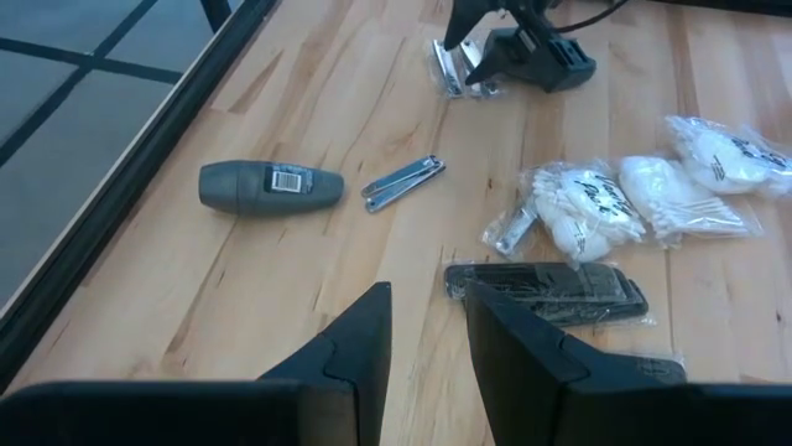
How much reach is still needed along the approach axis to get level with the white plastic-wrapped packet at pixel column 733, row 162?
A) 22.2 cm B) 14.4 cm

A

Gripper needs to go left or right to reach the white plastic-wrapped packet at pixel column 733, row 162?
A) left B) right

B

